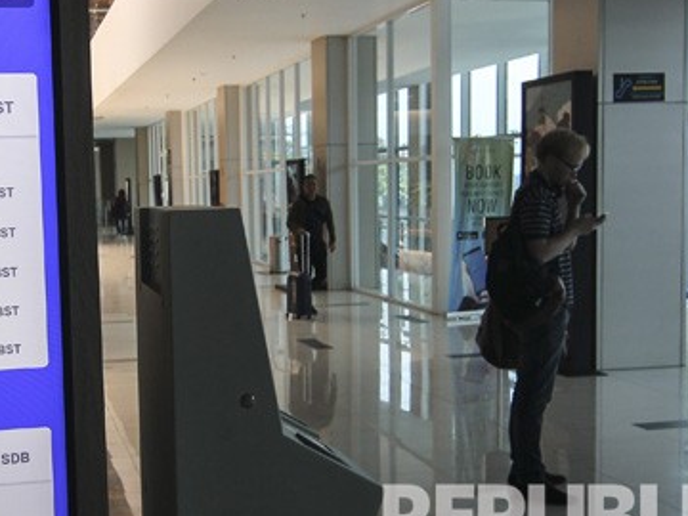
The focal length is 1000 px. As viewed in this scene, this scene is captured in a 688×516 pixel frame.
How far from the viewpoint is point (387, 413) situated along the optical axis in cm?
712

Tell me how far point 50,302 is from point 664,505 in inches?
173

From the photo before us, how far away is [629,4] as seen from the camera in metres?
8.68

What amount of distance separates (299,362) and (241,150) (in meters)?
15.0

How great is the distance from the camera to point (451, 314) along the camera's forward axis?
12689mm

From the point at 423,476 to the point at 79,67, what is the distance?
14.5 feet

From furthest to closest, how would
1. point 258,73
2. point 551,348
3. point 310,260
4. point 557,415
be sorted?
1. point 258,73
2. point 310,260
3. point 557,415
4. point 551,348

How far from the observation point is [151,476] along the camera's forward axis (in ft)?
6.42

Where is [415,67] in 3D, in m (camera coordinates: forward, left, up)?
(14.73, -1.01, 2.76)

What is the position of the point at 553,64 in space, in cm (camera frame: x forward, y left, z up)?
(937, -188, 177)

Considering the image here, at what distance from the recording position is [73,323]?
1.49 metres

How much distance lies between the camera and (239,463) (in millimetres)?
1741

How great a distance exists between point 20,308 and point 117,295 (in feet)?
47.9

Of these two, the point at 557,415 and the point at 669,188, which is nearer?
the point at 557,415

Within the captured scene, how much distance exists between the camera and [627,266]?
891 centimetres

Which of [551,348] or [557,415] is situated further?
[557,415]

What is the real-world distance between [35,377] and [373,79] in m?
14.5

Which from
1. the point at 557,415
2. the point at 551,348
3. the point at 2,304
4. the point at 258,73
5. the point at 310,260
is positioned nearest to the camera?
the point at 2,304

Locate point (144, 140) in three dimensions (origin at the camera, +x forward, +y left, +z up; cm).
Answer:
(4740, 962, 566)

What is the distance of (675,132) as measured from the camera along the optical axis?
8900 mm

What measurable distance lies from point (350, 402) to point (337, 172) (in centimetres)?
853

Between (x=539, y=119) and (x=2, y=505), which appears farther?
(x=539, y=119)

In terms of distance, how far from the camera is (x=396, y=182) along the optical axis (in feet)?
47.9
